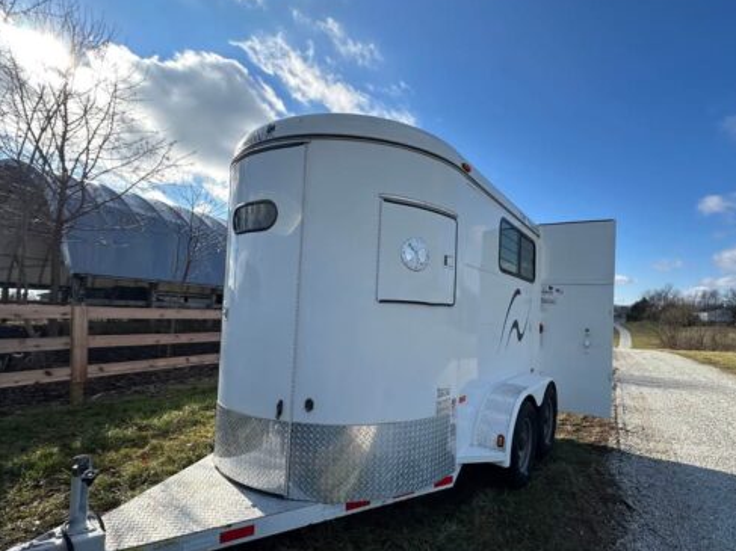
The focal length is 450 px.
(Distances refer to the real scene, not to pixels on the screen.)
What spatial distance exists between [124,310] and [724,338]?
117ft

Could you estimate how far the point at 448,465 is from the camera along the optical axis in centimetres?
313

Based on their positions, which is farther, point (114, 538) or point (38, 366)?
point (38, 366)

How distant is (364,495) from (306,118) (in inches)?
94.3

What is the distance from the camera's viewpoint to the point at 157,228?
14997mm

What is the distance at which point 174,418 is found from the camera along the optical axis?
226 inches

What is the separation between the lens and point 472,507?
3603mm

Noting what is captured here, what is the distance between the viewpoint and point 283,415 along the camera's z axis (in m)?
2.79

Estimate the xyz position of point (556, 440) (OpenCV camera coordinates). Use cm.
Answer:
(260, 226, 593)

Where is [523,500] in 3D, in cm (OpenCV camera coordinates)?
(139, 200, 384)

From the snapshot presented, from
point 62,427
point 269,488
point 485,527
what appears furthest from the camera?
point 62,427

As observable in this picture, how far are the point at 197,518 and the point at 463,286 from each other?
88.7 inches

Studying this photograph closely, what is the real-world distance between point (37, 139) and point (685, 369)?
61.7 ft

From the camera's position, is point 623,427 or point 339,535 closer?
point 339,535

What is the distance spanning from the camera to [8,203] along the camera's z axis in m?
8.86

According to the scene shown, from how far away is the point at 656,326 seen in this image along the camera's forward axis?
36.6 meters

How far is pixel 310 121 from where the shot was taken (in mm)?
2958

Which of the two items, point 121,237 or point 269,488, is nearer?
point 269,488

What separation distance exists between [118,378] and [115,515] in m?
6.05

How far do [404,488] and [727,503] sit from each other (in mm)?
3545

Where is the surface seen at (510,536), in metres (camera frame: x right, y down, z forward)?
(1.08, 1.97, 3.25)

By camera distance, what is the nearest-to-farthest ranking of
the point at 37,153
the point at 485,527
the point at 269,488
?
the point at 269,488 → the point at 485,527 → the point at 37,153

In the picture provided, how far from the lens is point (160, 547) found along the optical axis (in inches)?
89.2
